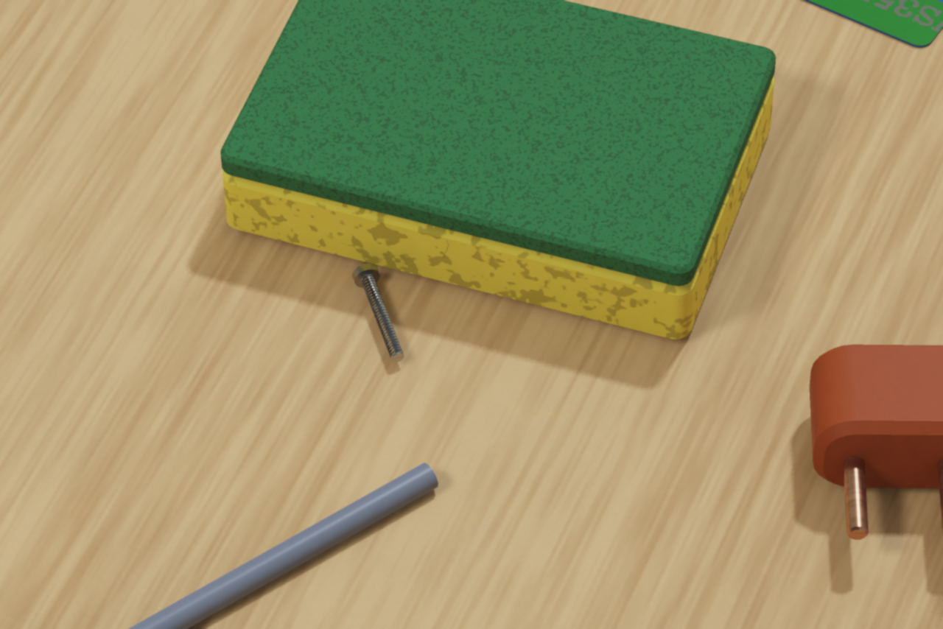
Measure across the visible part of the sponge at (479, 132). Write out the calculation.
Physical span ≈ 10.8 cm
Edge pixels: (258, 77), (742, 199)
Span in pixels = sqrt((742 - 258)^2 + (199 - 77)^2) = 499 px
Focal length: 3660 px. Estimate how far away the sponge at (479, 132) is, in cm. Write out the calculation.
Depth = focal length * physical span / span in pixels = 3660 * 10.8 / 499 = 79.2 cm
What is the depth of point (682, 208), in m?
0.76
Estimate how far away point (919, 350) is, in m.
0.74
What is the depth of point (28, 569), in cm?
73.7
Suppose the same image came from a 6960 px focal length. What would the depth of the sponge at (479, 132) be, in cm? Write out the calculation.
Depth = focal length * physical span / span in pixels = 6960 * 10.8 / 499 = 150.6 cm
